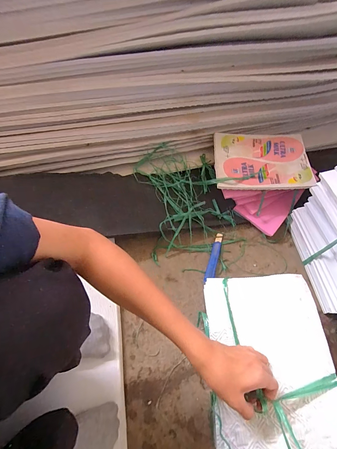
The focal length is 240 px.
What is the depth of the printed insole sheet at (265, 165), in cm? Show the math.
Edges: (214, 161), (310, 163)
Physical span ~ 28.4 cm
Span in the image = sqrt((310 - 214)**2 + (163 - 161)**2) = 96 px
Distance from the camera = focal length * physical span / span in the image = 240 * 28.4 / 96 = 71.0 cm
